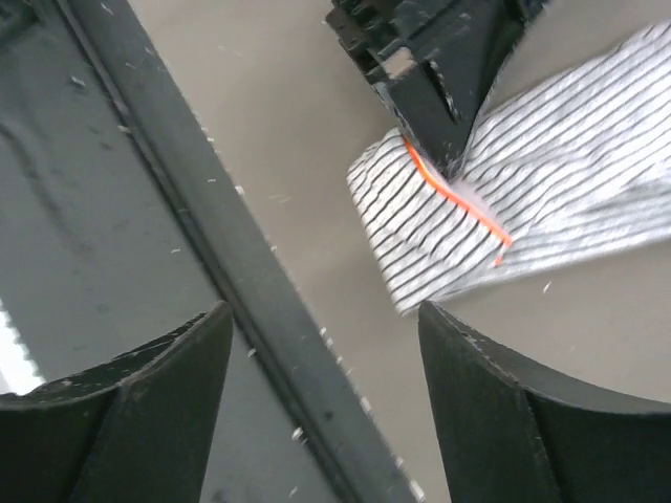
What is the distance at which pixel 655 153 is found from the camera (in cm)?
21.1

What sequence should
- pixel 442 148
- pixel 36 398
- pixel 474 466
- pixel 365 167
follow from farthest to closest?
pixel 365 167 > pixel 442 148 > pixel 474 466 > pixel 36 398

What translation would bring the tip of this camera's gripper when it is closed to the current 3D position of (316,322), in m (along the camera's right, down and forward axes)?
(-0.007, 0.018, 0.086)

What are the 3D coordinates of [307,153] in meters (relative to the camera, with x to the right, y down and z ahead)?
(-0.016, -0.058, 0.236)

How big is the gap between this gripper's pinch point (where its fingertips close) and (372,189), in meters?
0.10

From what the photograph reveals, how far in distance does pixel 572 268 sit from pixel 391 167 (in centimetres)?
11.7

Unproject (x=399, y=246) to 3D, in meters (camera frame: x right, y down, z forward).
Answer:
(0.035, -0.004, 0.225)

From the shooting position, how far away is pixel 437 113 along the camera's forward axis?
7.38 inches

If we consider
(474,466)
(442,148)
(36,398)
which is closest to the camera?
(36,398)

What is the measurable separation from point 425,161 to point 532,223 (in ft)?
0.22

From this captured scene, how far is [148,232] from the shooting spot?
9.32 inches

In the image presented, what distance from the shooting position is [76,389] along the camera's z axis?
7.2cm

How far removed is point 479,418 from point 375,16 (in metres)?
0.13

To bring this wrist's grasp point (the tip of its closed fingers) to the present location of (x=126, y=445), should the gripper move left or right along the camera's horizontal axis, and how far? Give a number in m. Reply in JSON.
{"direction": "left", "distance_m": 0.033}

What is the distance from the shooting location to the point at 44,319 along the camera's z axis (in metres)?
0.23

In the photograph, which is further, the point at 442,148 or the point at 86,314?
the point at 86,314

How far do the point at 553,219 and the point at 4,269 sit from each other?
1.012 feet

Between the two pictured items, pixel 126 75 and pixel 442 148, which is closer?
pixel 442 148

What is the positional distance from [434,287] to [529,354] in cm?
6.8

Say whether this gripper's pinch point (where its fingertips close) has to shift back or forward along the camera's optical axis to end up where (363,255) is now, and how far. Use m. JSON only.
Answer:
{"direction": "forward", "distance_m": 0.085}

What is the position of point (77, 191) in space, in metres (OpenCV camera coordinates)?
(-0.151, -0.037, 0.237)

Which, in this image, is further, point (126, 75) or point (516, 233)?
point (126, 75)

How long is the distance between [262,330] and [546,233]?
16.8 cm

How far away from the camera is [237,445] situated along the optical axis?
231mm

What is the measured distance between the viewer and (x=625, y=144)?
0.696ft

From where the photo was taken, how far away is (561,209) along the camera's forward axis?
0.705 ft

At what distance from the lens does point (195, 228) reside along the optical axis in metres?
0.25
